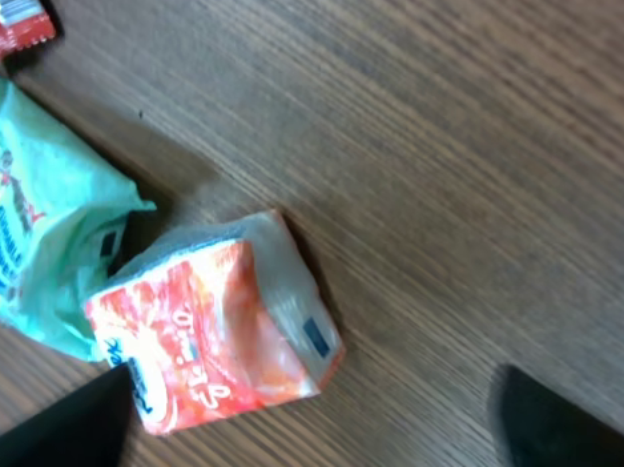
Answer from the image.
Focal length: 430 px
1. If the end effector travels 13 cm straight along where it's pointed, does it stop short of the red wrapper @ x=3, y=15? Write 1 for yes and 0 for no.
0
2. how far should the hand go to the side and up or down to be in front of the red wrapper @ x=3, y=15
10.4 cm left; 7.6 cm up
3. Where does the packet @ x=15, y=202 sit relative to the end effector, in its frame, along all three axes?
9.3 cm left; 2.3 cm up; 5.0 cm forward
